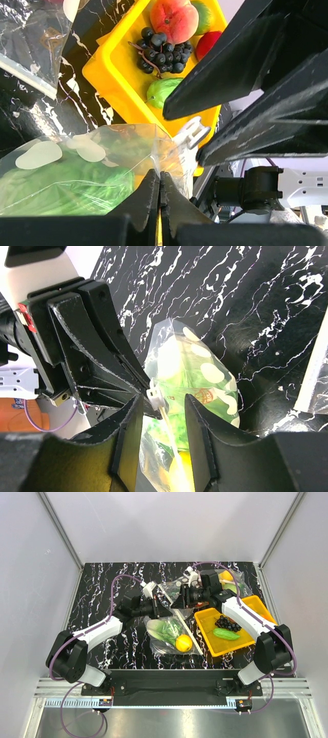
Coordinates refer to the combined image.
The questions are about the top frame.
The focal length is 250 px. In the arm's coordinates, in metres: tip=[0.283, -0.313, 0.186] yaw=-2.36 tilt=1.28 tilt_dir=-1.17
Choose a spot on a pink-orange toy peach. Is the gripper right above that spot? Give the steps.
Pink-orange toy peach: at (174, 16)
Spot straight below the gripper: (25, 186)
Error right in the picture: about 0.165 m
Error up in the picture: about 0.279 m
Picture right, in the arm's axes = (cos(yaw), sin(yaw)) = (cos(-2.36), sin(-2.36)) = (-0.710, -0.704)
Picture up, in the arm's axes = (-sin(yaw), cos(yaw)) = (0.704, -0.710)
Move = error right * picture right + error up * picture up = 0.165 * (-0.710, -0.704) + 0.279 * (0.704, -0.710) = (0.079, -0.314) m
Target = tip + move = (0.283, -0.313) + (0.079, -0.314) = (0.362, -0.627) m
Length of the move = sqrt(0.079^2 + (-0.314)^2) = 0.324 m
Lined up (within 0.02 m)? 0.324 >= 0.02, so no
